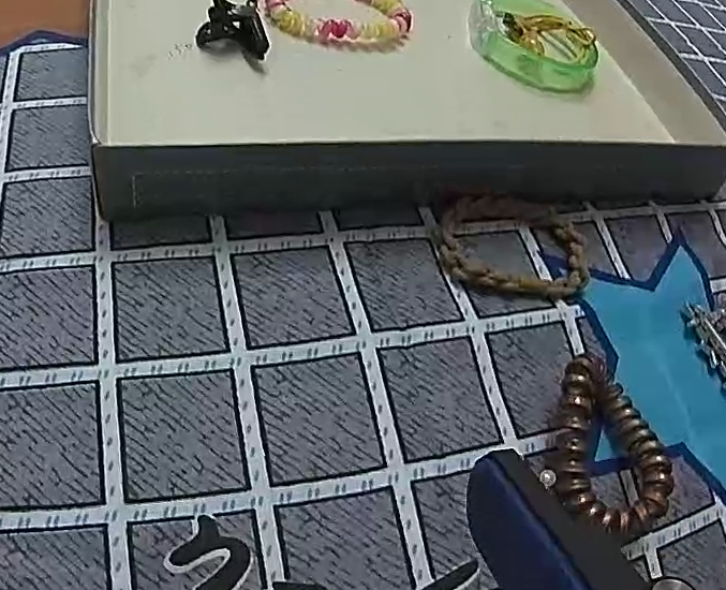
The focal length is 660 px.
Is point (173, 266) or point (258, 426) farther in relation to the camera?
point (173, 266)

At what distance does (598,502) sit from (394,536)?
6.4 cm

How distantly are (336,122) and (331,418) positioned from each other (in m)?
0.126

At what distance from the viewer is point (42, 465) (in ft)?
0.525

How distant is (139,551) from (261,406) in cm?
5.5

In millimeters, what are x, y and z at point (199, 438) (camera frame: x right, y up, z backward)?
(-44, -40, -177)

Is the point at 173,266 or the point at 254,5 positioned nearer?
the point at 173,266

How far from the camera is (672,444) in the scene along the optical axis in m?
0.214

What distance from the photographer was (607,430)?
209 mm

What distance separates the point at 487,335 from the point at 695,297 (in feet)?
0.358

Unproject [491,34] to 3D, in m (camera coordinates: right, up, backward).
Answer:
(0.069, 0.125, -0.308)

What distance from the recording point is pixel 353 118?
0.265 m

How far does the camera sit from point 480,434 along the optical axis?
199 mm

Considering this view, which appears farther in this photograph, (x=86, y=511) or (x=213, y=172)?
(x=213, y=172)

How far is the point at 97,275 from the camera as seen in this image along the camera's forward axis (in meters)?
0.199

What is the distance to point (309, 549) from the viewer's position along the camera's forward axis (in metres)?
0.167

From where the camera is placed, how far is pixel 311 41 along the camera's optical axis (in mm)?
291

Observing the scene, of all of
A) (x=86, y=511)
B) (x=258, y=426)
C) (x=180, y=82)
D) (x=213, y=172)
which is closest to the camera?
(x=86, y=511)

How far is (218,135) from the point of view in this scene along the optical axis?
0.245m

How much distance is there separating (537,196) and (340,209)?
0.270 feet

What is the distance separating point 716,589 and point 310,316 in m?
0.169

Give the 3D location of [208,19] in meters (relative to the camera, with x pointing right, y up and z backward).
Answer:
(-0.069, 0.131, -0.288)

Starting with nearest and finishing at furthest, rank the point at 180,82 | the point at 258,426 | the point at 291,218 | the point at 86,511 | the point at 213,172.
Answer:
the point at 86,511 < the point at 258,426 < the point at 213,172 < the point at 291,218 < the point at 180,82
